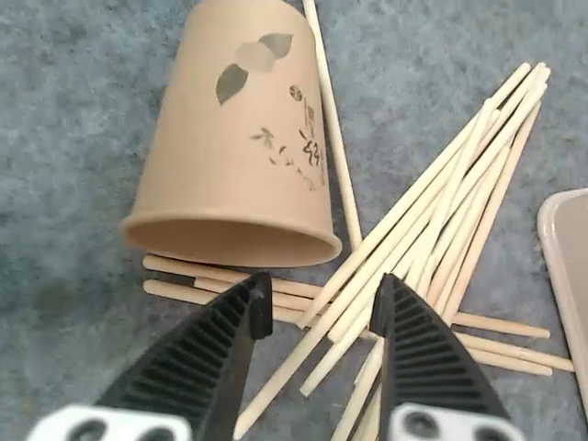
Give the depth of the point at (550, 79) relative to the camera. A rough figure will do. The camera is 24 centimeters from the point at (550, 79).
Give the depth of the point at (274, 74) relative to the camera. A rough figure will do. The camera is 13 centimeters from the point at (274, 74).
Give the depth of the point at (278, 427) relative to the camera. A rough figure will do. The camera is 17 centimeters from the point at (278, 427).
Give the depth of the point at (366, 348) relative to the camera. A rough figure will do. The camera is 19 centimeters from the point at (366, 348).
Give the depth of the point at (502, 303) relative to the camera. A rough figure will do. The camera is 21 centimeters from the point at (502, 303).
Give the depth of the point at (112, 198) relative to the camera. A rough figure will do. The camera is 17 centimeters from the point at (112, 198).
